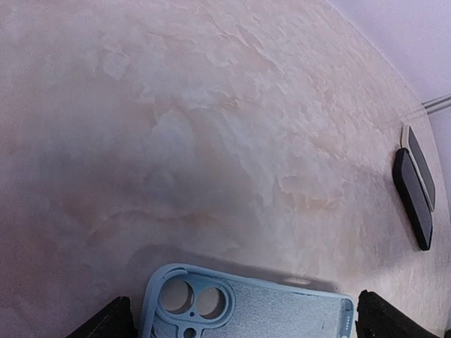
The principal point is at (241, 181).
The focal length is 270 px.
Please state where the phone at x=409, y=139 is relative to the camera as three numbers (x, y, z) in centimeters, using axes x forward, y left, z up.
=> (35.3, -25.9, 6.4)
